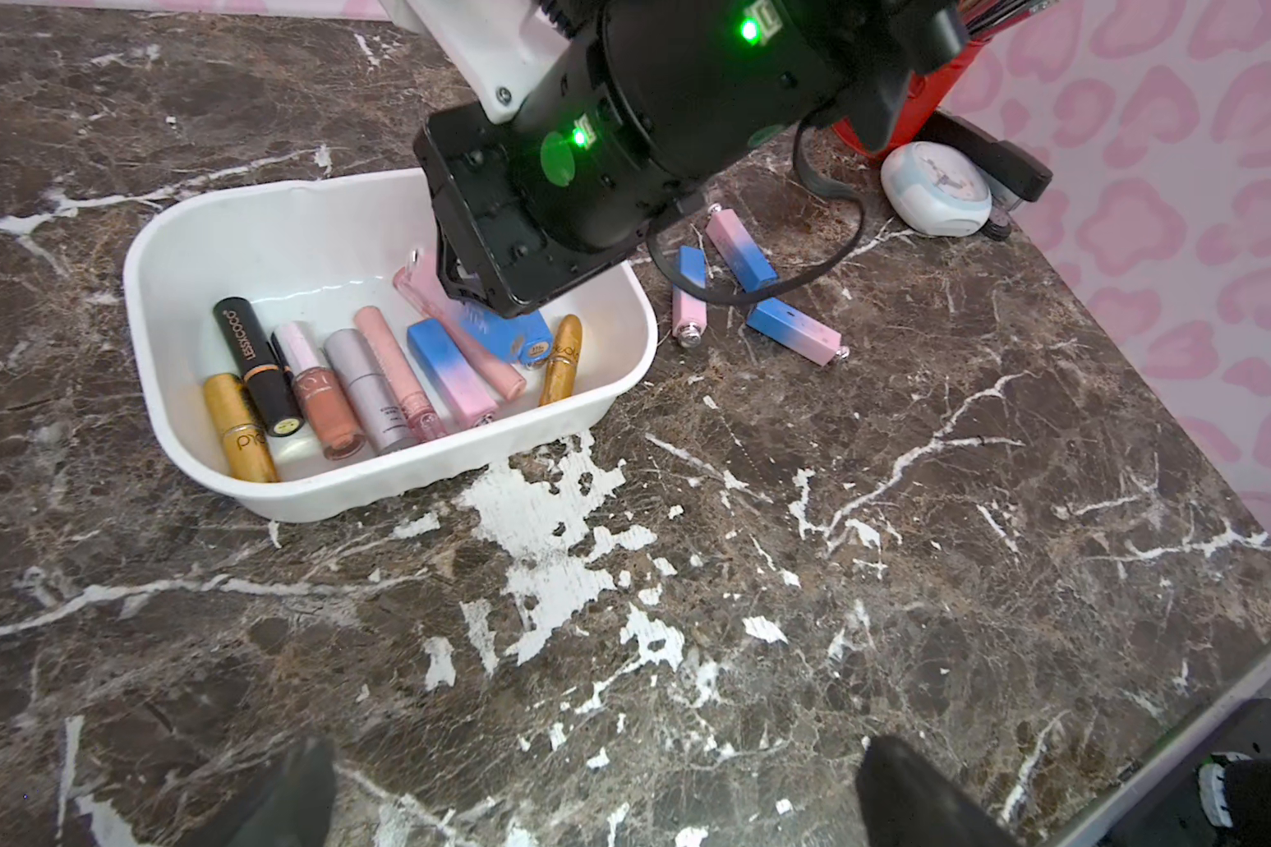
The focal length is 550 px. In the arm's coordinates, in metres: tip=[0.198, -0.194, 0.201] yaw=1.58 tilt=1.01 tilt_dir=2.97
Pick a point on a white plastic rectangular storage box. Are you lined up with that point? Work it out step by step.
White plastic rectangular storage box: pixel (306, 248)
Going straight down, the gripper lands at: (487, 774)
Offset right in the image: about -0.132 m
Offset up in the image: about 0.248 m
Image right, in the arm's axes = (cos(yaw), sin(yaw)) = (cos(1.58), sin(1.58)) = (-0.009, 1.000)
Image up, in the arm's axes = (-sin(yaw), cos(yaw)) = (-1.000, -0.009)
Move = offset right * image right + offset up * image up = -0.132 * (-0.009, 1.000) + 0.248 * (-1.000, -0.009) = (-0.247, -0.134) m
Goal = tip + move = (0.198, -0.194) + (-0.247, -0.134) = (-0.049, -0.328) m
Length of the move = sqrt((-0.247)^2 + (-0.134)^2) = 0.281 m
Lined up (within 0.02 m)? 0.281 >= 0.02, so no
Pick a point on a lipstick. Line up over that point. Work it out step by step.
Lipstick: pixel (256, 361)
Going straight down, the gripper lands at: (487, 774)
Offset right in the image: about -0.141 m
Offset up in the image: about 0.179 m
Image right, in the arm's axes = (cos(yaw), sin(yaw)) = (cos(1.58), sin(1.58)) = (-0.009, 1.000)
Image up, in the arm's axes = (-sin(yaw), cos(yaw)) = (-1.000, -0.009)
Move = offset right * image right + offset up * image up = -0.141 * (-0.009, 1.000) + 0.179 * (-1.000, -0.009) = (-0.178, -0.143) m
Goal = tip + move = (0.198, -0.194) + (-0.178, -0.143) = (0.020, -0.337) m
Length of the move = sqrt((-0.178)^2 + (-0.143)^2) = 0.228 m
Lined up already (within 0.02 m)? 0.228 >= 0.02, so no
